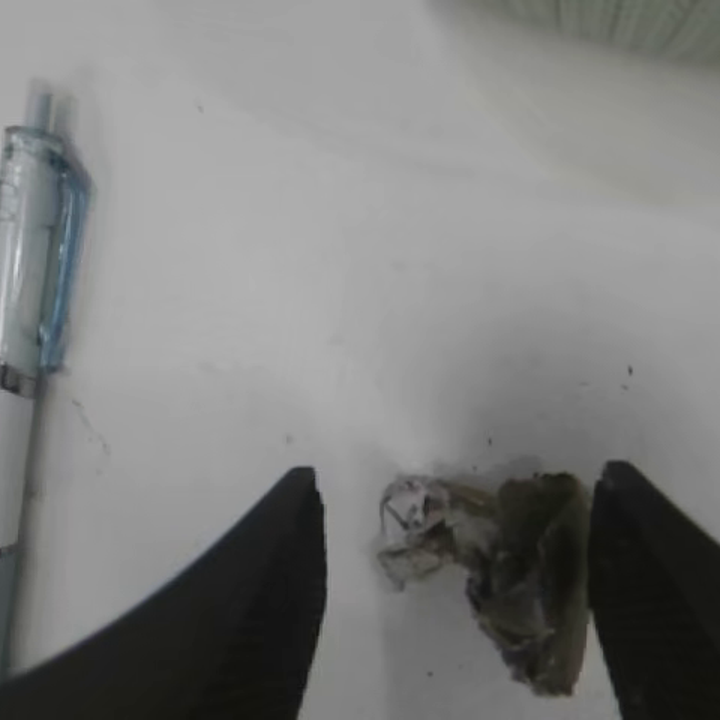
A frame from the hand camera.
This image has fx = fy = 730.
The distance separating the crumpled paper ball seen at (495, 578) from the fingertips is 16 mm.
